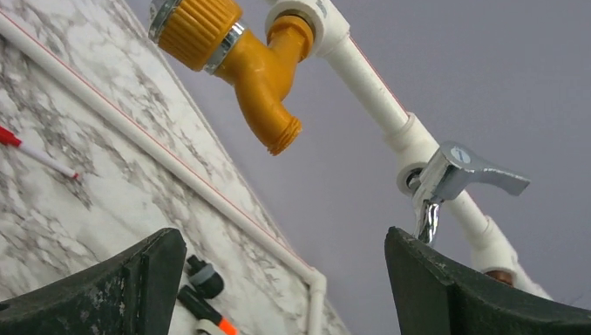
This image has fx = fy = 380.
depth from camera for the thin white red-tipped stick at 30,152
45.5 cm from the camera.
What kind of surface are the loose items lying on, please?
A white and grey marble-patterned surface
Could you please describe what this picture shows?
A gripper's dark fingers are seen near a white pipe fitted with an orange-yellow faucet and a metal-handled tap, above a marble-patterned surface with a red and white marker and a few other small items.
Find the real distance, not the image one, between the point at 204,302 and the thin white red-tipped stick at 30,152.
Somewhere around 29.3 cm.
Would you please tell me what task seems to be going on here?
The gripper seems to be approaching the taps on the pipe, perhaps to turn one of them.
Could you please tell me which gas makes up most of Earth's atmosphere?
Nitrogen
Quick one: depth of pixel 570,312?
About 6.6 cm from the camera.
